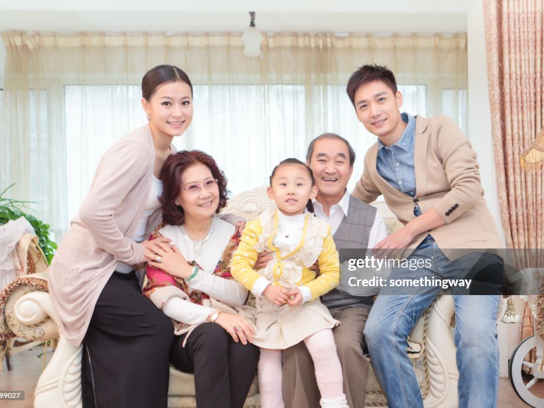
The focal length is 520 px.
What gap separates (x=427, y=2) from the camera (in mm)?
3639

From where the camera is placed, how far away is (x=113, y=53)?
4.94 m

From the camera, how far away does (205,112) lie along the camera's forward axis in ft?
16.6

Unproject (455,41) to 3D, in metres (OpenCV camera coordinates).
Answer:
(1.74, -1.53, 4.89)

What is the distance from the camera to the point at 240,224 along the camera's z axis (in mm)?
2160

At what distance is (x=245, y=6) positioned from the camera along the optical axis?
3.93m

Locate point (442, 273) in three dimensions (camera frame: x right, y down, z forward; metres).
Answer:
(0.68, 0.28, 2.07)

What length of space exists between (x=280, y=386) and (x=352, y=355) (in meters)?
0.28

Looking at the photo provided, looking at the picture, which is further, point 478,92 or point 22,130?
point 22,130

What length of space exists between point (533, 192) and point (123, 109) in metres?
3.61

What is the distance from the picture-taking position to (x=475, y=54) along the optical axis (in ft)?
11.6

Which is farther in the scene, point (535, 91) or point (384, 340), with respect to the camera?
point (535, 91)

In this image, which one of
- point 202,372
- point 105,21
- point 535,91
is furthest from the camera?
point 105,21

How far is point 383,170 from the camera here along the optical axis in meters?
2.31

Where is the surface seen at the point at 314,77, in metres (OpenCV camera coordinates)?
(0.41, -1.21, 4.95)

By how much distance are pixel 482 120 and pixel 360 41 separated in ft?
6.06

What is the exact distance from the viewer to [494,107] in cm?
328

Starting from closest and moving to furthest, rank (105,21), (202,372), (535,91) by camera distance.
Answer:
(202,372), (535,91), (105,21)

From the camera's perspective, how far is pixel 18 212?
4.19 m

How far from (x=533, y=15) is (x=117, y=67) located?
3.55 meters

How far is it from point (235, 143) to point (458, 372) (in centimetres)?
345

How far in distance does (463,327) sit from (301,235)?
0.67 meters

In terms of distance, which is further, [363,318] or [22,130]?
[22,130]
